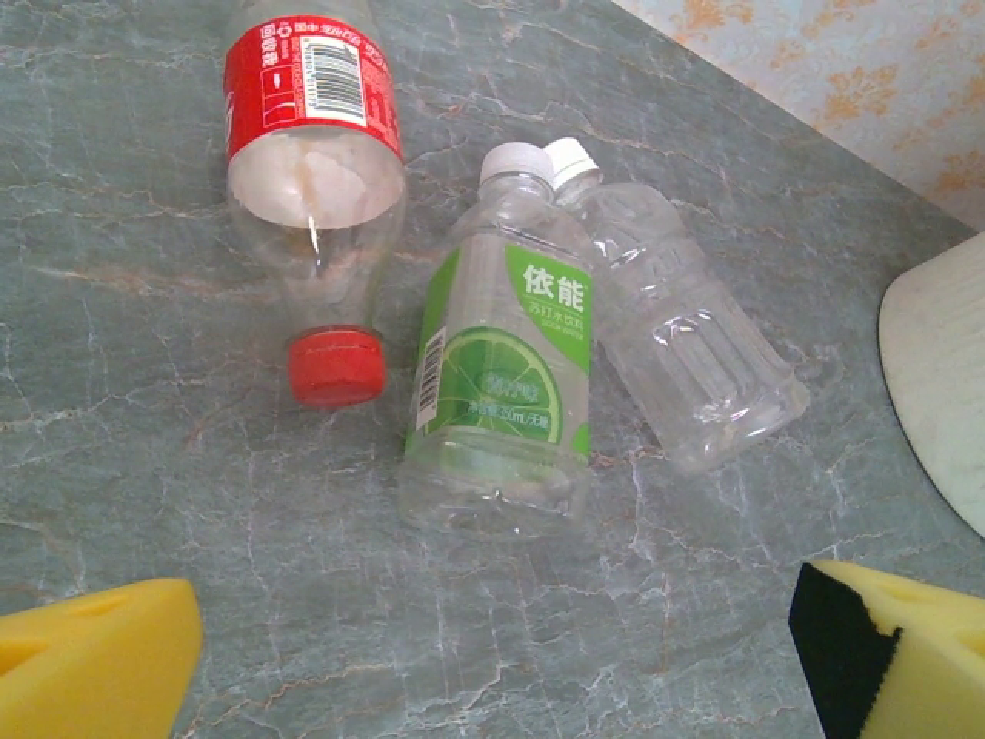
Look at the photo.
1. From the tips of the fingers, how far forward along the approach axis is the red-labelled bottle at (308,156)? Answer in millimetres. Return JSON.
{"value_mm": 131}
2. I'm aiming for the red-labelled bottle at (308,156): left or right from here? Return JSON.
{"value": "left"}
